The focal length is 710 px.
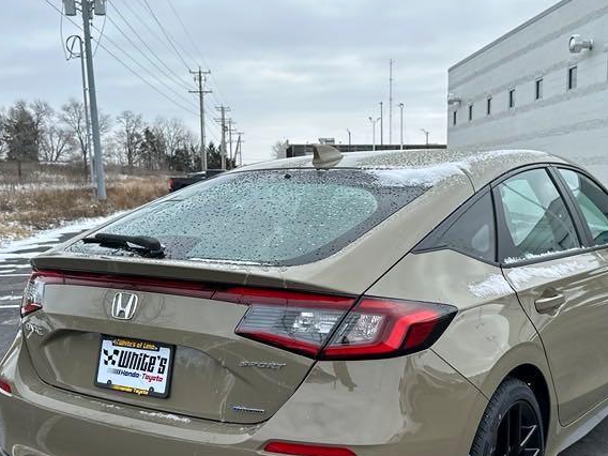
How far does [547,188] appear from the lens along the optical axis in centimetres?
333

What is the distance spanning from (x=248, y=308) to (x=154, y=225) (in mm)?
885

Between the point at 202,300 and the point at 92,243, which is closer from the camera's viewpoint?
the point at 202,300

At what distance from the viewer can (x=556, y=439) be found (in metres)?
2.91

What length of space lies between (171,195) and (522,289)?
65.4 inches

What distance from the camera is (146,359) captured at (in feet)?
7.59

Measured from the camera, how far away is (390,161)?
10.4ft

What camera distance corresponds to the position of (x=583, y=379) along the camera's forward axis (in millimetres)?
3097

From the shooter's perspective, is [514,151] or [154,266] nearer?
[154,266]

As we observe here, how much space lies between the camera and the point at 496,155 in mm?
3148

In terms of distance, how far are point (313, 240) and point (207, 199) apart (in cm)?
85

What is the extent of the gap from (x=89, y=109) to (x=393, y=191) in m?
35.4

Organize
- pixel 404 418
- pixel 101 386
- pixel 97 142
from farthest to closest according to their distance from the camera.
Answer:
pixel 97 142 → pixel 101 386 → pixel 404 418

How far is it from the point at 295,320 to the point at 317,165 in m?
1.18

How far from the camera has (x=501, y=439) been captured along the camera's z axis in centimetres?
250

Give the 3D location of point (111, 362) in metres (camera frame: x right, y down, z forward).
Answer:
(-0.64, 0.45, 2.40)

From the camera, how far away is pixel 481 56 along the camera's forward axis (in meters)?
33.4

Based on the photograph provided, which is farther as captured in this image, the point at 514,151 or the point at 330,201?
the point at 514,151

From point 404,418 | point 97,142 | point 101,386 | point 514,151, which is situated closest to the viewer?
point 404,418

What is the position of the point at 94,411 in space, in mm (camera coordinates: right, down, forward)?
(-696, 613, 2378)

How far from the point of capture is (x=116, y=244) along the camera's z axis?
259cm

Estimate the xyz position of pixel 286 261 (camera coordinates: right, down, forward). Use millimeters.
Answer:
(-53, 107, 2224)

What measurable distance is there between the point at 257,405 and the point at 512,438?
105 centimetres
